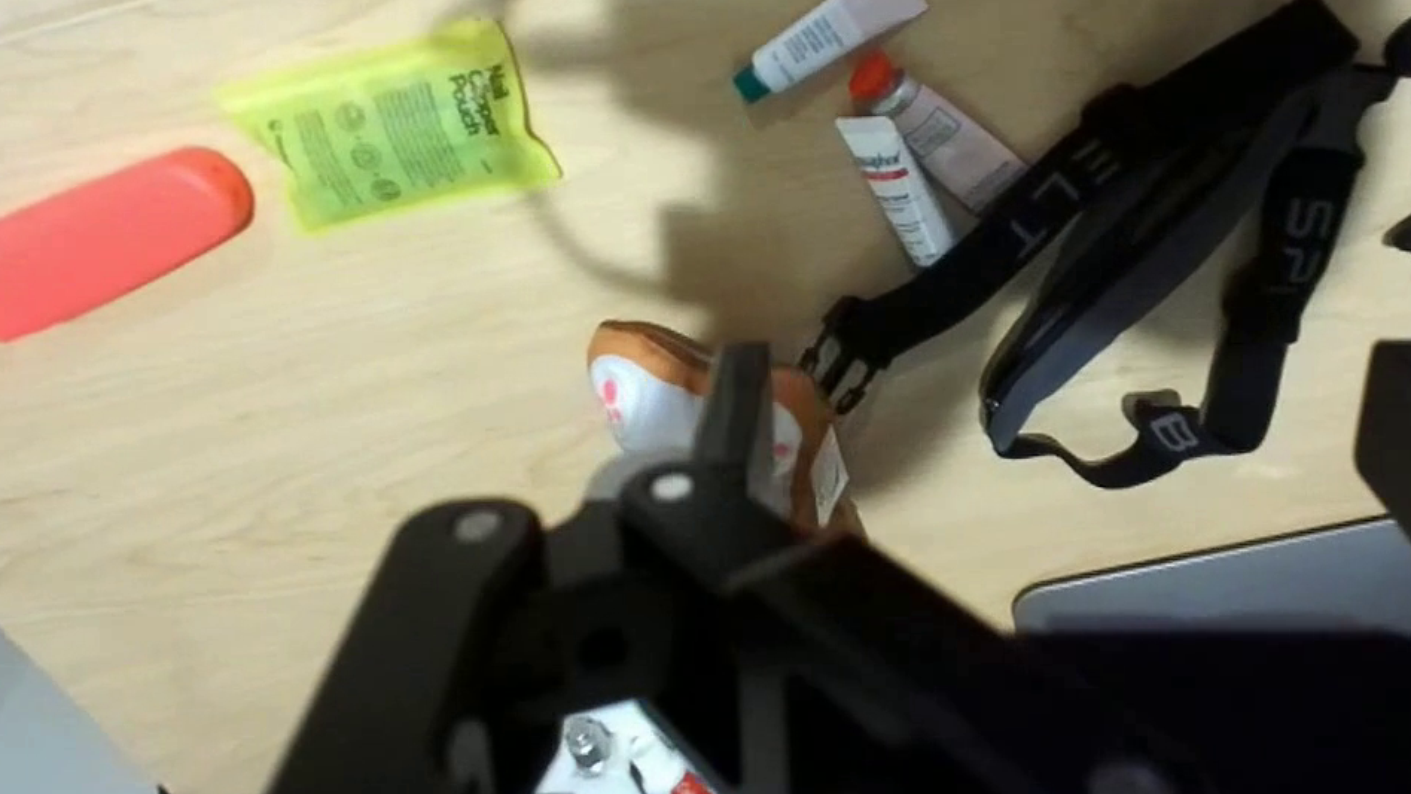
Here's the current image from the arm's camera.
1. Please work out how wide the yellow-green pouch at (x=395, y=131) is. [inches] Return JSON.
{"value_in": 2.1}
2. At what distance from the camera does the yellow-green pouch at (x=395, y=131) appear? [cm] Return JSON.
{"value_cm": 37.6}
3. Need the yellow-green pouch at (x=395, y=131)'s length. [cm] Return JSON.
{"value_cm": 8.9}
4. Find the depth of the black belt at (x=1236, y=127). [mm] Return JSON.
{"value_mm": 381}
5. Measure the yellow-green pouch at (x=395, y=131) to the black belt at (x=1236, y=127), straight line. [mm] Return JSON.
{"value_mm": 291}
